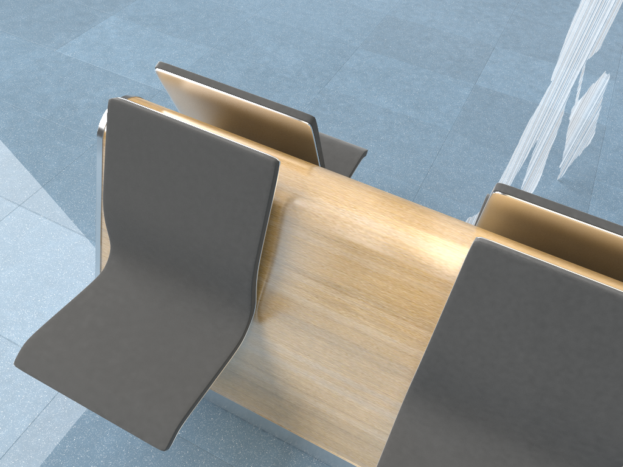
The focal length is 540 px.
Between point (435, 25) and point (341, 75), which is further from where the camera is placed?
point (435, 25)

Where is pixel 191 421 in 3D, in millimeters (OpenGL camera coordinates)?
(-387, -609, -1746)

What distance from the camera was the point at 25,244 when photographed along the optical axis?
85.5 inches

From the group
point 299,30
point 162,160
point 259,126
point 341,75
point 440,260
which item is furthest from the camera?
point 299,30

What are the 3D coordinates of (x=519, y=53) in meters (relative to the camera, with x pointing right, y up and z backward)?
(1.30, 1.13, -3.39)

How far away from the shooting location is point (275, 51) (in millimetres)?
3222

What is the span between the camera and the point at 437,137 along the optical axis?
2786mm

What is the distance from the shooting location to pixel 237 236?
1.37m

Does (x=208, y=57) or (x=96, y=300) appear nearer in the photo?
(x=96, y=300)

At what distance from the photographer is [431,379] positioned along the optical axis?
1.33 m

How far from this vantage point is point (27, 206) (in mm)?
2303

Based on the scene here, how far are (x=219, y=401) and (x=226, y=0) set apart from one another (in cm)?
281

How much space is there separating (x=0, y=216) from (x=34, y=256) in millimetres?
291

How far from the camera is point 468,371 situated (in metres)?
1.26

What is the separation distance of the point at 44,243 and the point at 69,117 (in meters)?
0.82

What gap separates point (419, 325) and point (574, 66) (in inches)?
46.8

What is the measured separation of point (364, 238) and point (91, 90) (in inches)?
85.2

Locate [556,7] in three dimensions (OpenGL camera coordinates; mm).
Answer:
(1743, 1605, -3831)

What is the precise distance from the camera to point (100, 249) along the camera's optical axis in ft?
5.60

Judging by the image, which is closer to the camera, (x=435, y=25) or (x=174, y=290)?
(x=174, y=290)

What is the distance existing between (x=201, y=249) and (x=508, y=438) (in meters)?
0.91

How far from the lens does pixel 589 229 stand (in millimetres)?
1207

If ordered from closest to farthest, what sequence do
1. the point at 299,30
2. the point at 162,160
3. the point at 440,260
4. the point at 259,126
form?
the point at 440,260
the point at 162,160
the point at 259,126
the point at 299,30
